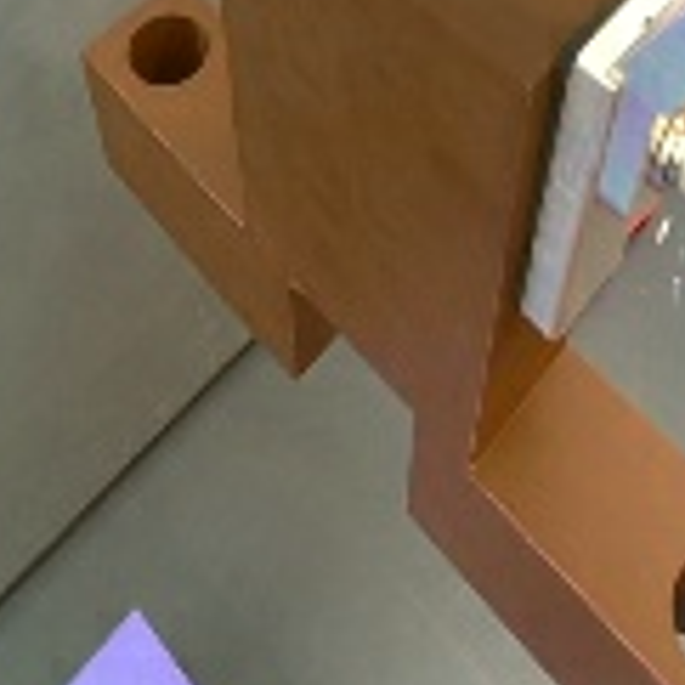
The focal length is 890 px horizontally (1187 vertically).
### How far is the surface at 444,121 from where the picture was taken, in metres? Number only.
0.125

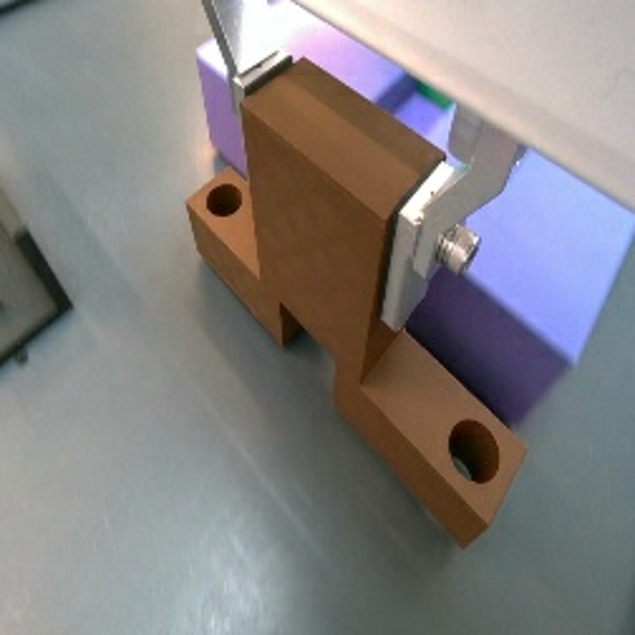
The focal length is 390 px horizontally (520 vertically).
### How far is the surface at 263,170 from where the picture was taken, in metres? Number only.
0.134

